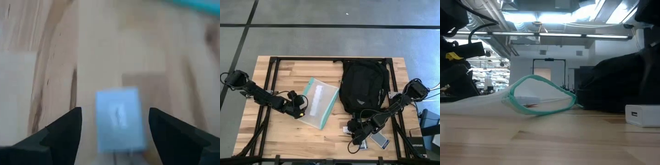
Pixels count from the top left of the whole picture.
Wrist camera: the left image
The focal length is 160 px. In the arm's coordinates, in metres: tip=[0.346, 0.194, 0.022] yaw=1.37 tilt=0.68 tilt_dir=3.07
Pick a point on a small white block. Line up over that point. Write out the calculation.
Small white block: pixel (118, 119)
Going straight down, the gripper lands at: (117, 118)
Gap right in the picture ~ 0.001 m
Gap up in the picture ~ -0.001 m
Picture right, in the arm's axes = (cos(yaw), sin(yaw)) = (cos(1.37), sin(1.37)) = (0.199, 0.980)
Picture up, in the arm's axes = (-sin(yaw), cos(yaw)) = (-0.980, 0.199)
Move = gap right * picture right + gap up * picture up = 0.001 * (0.199, 0.980) + (-0.001) * (-0.980, 0.199) = (0.001, 0.001) m
Goal = tip + move = (0.346, 0.194) + (0.001, 0.001) = (0.347, 0.195) m
Distance to move = sqrt(0.001**2 + 0.001**2) = 0.001 m
Already lined up (within 0.02 m)? 0.001 < 0.02, so yes
